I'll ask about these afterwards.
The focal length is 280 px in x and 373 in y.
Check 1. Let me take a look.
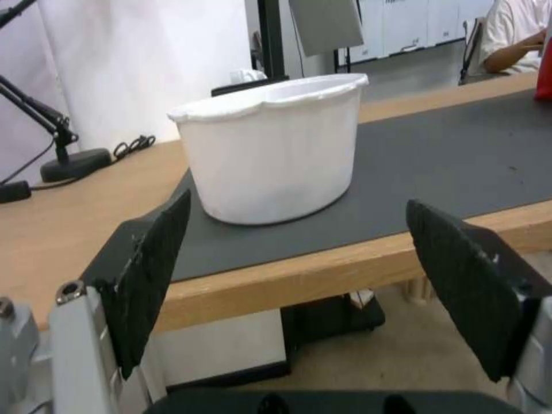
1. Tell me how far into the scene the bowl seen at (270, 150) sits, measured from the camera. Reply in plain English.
Around 0.274 m.
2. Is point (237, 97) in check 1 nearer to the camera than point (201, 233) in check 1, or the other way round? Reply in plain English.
I'd say point (201, 233) in check 1.
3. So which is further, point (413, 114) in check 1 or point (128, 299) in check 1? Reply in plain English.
Point (413, 114) in check 1 is further.
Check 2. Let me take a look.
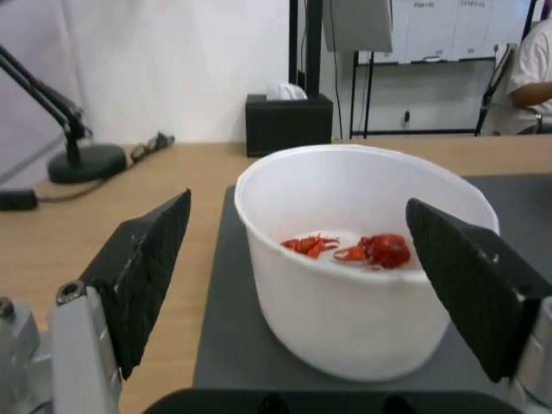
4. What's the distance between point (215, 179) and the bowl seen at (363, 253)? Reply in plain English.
Just about 0.350 m.
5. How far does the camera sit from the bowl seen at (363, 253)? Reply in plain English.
Roughly 0.332 m from the viewpoint.
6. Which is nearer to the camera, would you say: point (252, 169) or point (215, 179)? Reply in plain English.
Should be point (252, 169).
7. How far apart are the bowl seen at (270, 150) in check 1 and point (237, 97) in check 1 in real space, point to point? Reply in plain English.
The distance is about 0.194 m.
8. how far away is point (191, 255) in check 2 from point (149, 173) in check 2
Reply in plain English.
Roughly 0.291 m.
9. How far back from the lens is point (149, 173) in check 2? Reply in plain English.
Looks like 0.607 m.
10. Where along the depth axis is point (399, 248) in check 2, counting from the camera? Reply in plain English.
Its depth is about 0.311 m.
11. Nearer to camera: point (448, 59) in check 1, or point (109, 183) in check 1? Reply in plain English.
Point (109, 183) in check 1 sits closer.
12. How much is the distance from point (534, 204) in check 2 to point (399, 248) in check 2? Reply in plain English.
Around 0.366 m.
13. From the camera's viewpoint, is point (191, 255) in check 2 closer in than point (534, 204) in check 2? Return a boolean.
true
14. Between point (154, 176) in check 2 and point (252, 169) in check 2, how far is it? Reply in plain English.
Estimated: 0.360 m.
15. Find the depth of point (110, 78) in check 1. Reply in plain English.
Close to 0.802 m.
